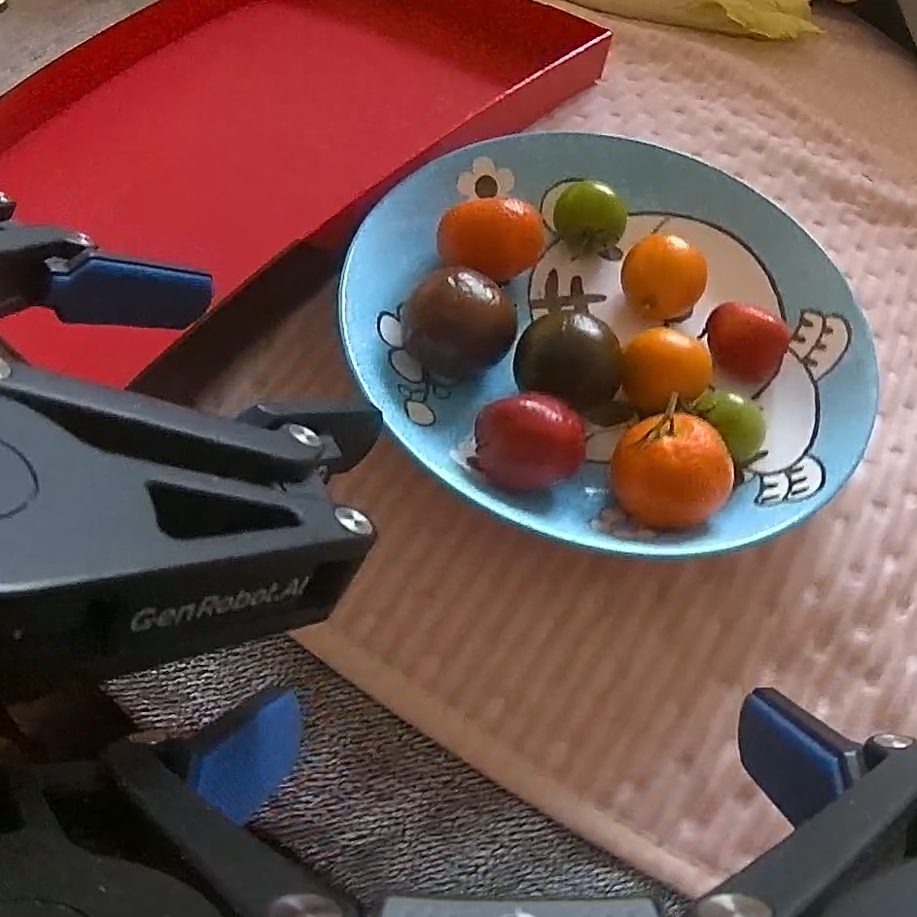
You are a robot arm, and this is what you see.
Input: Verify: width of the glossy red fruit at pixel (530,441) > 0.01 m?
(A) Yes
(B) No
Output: A
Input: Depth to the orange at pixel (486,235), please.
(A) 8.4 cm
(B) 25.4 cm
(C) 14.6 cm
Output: B
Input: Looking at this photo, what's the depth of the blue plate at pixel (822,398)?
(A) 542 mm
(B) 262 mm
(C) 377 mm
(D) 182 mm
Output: B
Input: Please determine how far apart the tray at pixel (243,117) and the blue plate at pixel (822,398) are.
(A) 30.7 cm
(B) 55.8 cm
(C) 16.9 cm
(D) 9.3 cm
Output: A
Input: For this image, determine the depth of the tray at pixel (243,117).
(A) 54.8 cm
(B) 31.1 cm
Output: B
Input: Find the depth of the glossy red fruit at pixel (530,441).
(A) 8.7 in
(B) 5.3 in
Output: A
